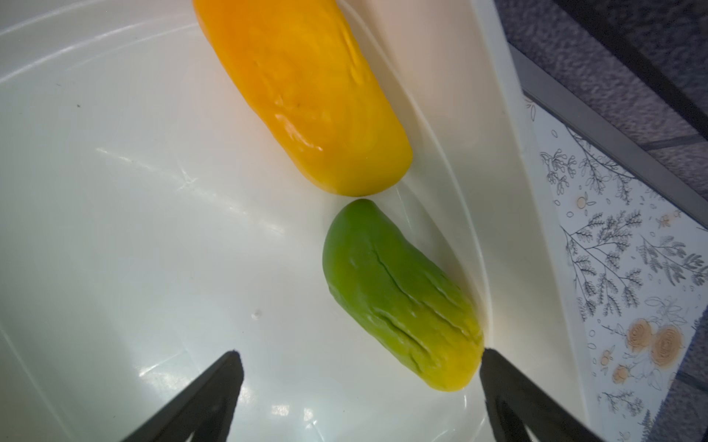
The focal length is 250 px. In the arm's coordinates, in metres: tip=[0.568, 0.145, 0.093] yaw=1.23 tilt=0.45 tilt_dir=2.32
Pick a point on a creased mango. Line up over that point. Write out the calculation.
Creased mango: at (399, 302)
Spot straight below the gripper: (336, 300)
Offset right in the image: about 0.025 m
Offset up in the image: about 0.013 m
Image right, in the arm's axes = (cos(yaw), sin(yaw)) = (cos(1.23), sin(1.23)) = (0.334, 0.942)
Image up, in the arm's axes = (-sin(yaw), cos(yaw)) = (-0.942, 0.334)
Move = offset right * image right + offset up * image up = 0.025 * (0.334, 0.942) + 0.013 * (-0.942, 0.334) = (-0.004, 0.028) m
New position = tip + move = (0.568, 0.145) + (-0.004, 0.028) = (0.564, 0.173) m
Length of the move = sqrt((-0.004)^2 + 0.028^2) = 0.028 m
Lined up to begin with (within 0.02 m)? 0.028 >= 0.02, so no
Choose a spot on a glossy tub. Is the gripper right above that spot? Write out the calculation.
Glossy tub: at (115, 192)
Spot straight below the gripper: (336, 300)
Offset right in the image: about -0.117 m
Offset up in the image: about 0.063 m
Image right, in the arm's axes = (cos(yaw), sin(yaw)) = (cos(1.23), sin(1.23)) = (0.334, 0.942)
Image up, in the arm's axes = (-sin(yaw), cos(yaw)) = (-0.942, 0.334)
Move = offset right * image right + offset up * image up = -0.117 * (0.334, 0.942) + 0.063 * (-0.942, 0.334) = (-0.098, -0.089) m
New position = tip + move = (0.568, 0.145) + (-0.098, -0.089) = (0.470, 0.056) m
Length of the move = sqrt((-0.098)^2 + (-0.089)^2) = 0.132 m
Lined up (within 0.02 m)? 0.132 >= 0.02, so no
